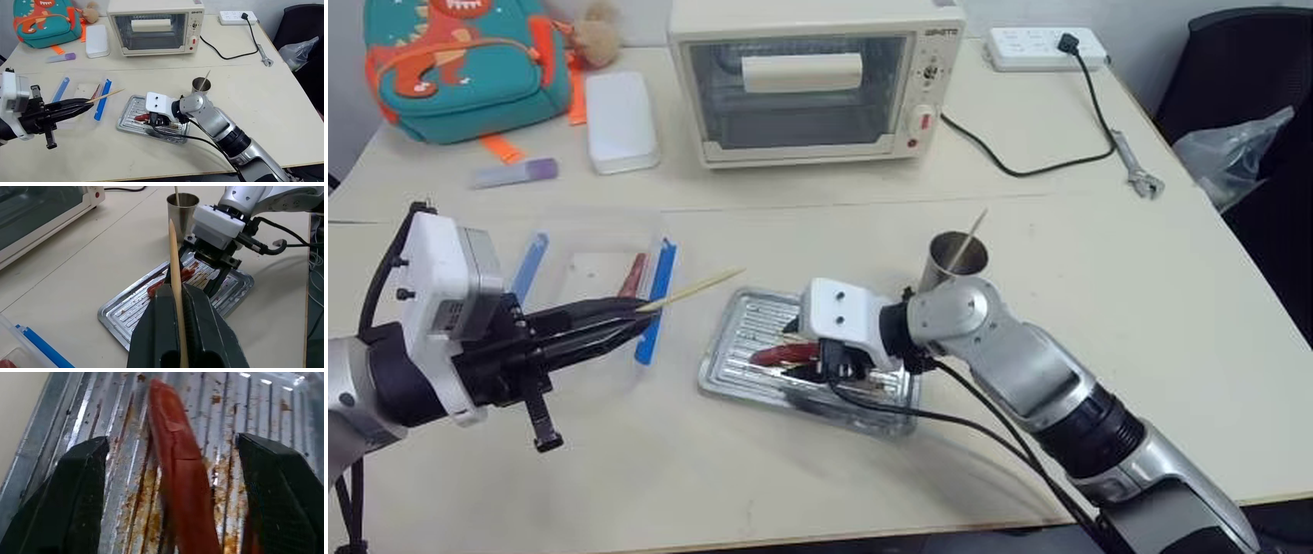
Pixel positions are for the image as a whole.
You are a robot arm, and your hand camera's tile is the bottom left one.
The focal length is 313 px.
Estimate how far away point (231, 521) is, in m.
0.13
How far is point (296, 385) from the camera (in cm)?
17.3
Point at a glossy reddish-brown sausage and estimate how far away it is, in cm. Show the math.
Position in the image: (179, 490)
Edge pixels: (164, 498), (210, 490)
Span in pixels = √((210 − 164)² + (498 − 490)²) = 47 px
Physical span ≈ 1.9 cm
Depth = focal length × physical span ÷ span in pixels = 313 × 1.9 ÷ 47 = 12.7 cm
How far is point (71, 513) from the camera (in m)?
0.06
